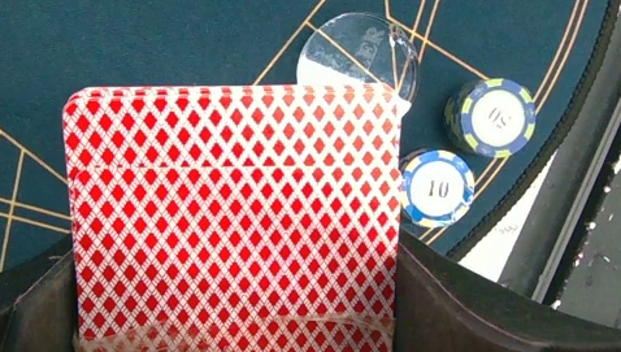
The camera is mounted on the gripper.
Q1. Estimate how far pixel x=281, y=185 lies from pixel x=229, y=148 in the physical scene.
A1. Roughly 0.5in

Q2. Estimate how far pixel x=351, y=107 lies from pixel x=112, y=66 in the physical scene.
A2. Roughly 7.9in

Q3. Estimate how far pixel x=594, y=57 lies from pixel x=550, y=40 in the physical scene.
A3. Roughly 1.1in

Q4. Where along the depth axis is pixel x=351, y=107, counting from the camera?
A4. Roughly 4.3in

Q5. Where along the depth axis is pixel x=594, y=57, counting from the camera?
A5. Roughly 12.7in

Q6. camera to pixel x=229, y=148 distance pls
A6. Roughly 4.2in

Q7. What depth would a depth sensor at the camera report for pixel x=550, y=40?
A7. Roughly 12.4in

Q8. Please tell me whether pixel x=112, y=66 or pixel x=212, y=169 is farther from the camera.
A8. Pixel x=112, y=66

